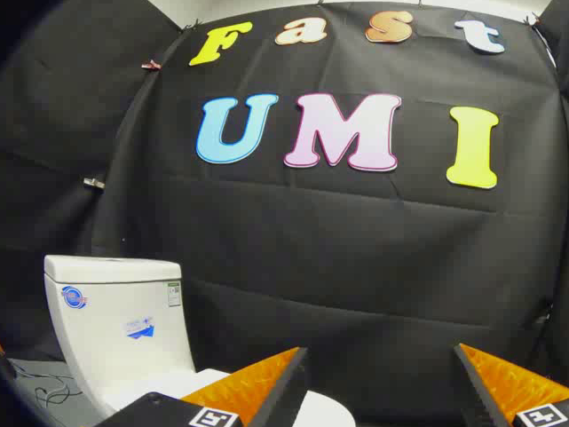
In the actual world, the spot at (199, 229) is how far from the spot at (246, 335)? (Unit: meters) 0.438
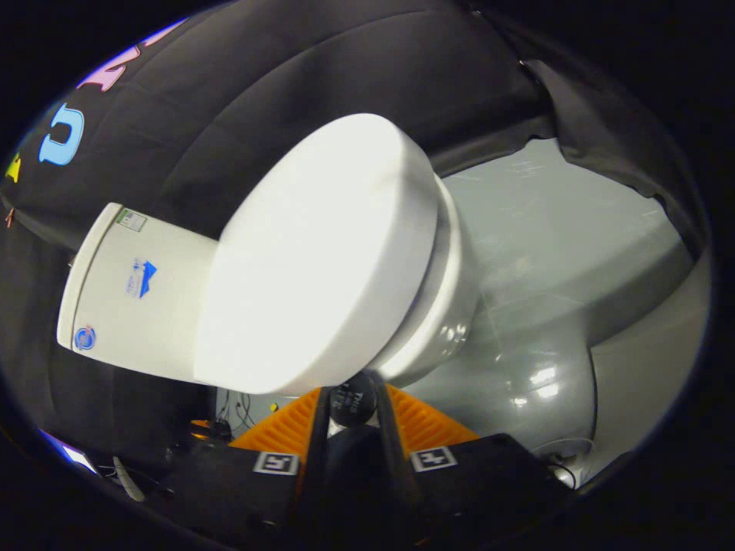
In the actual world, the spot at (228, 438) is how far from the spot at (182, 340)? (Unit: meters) 0.955
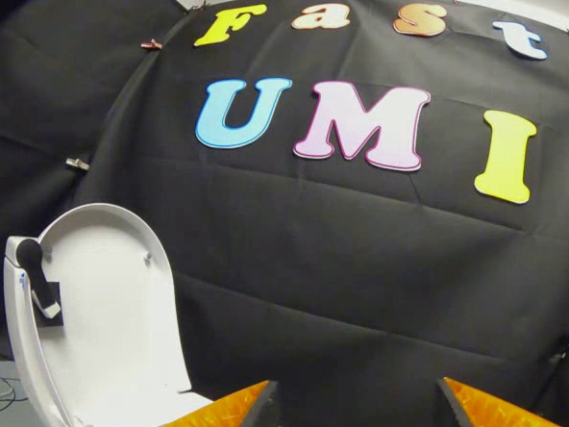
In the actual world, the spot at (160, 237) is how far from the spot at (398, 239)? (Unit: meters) 0.756
